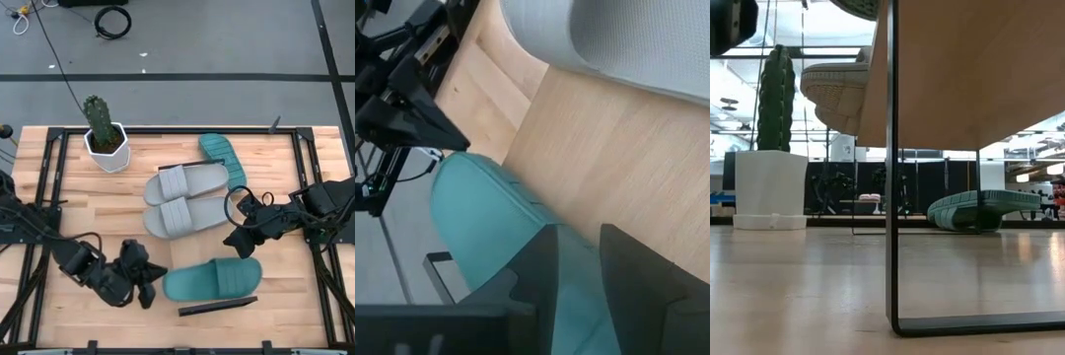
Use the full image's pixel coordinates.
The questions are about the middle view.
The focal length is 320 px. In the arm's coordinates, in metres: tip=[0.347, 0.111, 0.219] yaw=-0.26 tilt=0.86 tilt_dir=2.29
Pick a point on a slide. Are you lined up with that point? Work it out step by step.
Slide: at (475, 217)
Where the gripper would land if lowered vertically: (679, 223)
Gap right in the image ~ -0.138 m
Gap up in the image ~ 0.000 m
Image right, in the arm's axes = (cos(yaw), sin(yaw)) = (cos(-0.26), sin(-0.26)) = (0.966, -0.257)
Image up, in the arm's axes = (-sin(yaw), cos(yaw)) = (0.257, 0.966)
Move = gap right * image right + gap up * image up = -0.138 * (0.966, -0.257) + 0.000 * (0.257, 0.966) = (-0.133, 0.035) m
New position = tip + move = (0.347, 0.111) + (-0.133, 0.035) = (0.214, 0.146) m
Distance to move = sqrt((-0.133)**2 + 0.035**2) = 0.138 m
Lined up (within 0.02 m)? 0.138 >= 0.02, so no
